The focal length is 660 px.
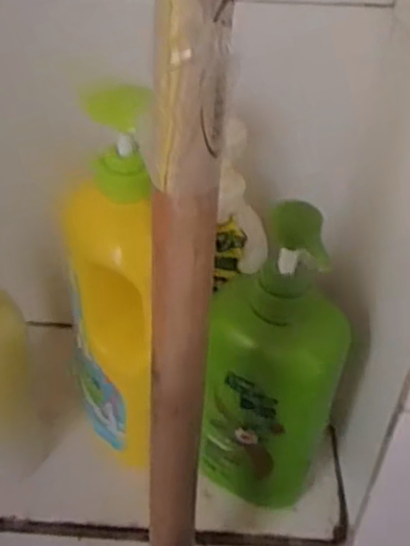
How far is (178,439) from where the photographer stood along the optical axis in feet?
1.03

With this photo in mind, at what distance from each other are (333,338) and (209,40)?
0.26m

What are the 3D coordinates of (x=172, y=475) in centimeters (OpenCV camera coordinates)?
(-1.6, 9.9, 33.5)

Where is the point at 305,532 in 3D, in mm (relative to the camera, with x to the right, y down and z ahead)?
(69, 179, 482)

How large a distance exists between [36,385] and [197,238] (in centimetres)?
28.0

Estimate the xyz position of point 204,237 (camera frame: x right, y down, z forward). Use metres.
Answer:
(0.000, -0.013, 0.245)

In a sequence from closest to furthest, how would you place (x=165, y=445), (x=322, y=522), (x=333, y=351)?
(x=165, y=445), (x=333, y=351), (x=322, y=522)

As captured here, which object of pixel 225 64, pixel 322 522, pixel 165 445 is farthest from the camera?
pixel 322 522

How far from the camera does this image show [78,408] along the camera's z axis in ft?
1.74

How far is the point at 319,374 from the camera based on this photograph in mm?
409

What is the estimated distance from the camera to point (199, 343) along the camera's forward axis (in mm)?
277

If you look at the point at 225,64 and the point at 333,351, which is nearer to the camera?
the point at 225,64

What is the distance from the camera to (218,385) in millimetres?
428

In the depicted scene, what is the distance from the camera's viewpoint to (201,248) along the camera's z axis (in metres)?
0.25

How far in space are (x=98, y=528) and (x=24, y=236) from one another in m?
0.21

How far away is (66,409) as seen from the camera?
1.713 feet

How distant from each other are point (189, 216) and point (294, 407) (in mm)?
215

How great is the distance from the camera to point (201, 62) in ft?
0.65

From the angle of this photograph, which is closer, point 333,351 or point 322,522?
point 333,351

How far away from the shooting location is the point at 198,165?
0.731ft

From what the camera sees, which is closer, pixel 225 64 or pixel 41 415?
pixel 225 64

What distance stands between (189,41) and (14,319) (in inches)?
11.42

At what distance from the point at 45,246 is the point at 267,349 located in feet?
0.60
